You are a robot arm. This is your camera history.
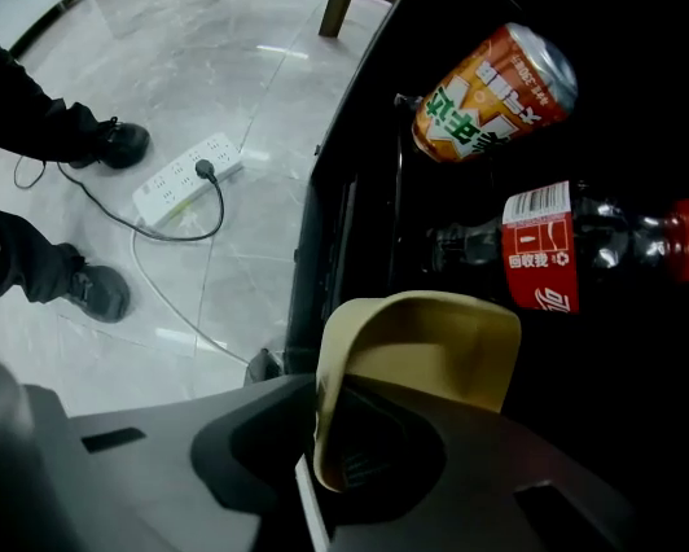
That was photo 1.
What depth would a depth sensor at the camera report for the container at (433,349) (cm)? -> approximately 13.5 cm
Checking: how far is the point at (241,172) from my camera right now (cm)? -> approximately 34.0 cm
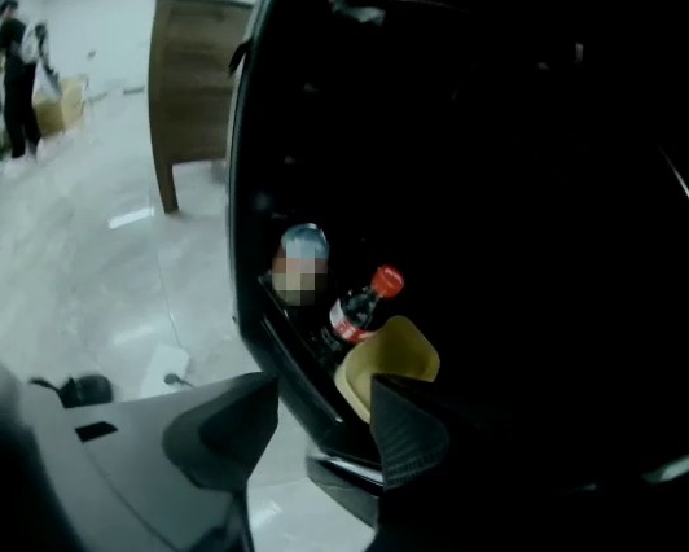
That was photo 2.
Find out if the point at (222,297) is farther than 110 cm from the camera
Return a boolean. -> false
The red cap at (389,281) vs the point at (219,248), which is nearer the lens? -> the red cap at (389,281)
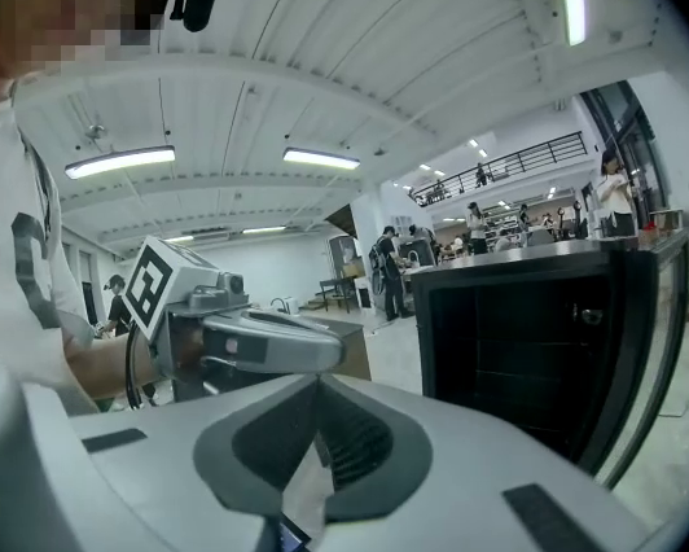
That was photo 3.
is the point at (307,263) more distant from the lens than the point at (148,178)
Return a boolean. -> true
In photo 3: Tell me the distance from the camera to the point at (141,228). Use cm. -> approximately 279.4 cm
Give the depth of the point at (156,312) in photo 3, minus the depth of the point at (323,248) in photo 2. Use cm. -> -11.7 cm
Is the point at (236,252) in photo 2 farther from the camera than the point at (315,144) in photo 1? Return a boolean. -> false
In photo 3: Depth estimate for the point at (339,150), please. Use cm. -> approximately 283.5 cm
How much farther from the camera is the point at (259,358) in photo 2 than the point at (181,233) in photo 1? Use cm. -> 13.3 cm
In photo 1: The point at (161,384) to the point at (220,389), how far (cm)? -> approximately 13.9 cm
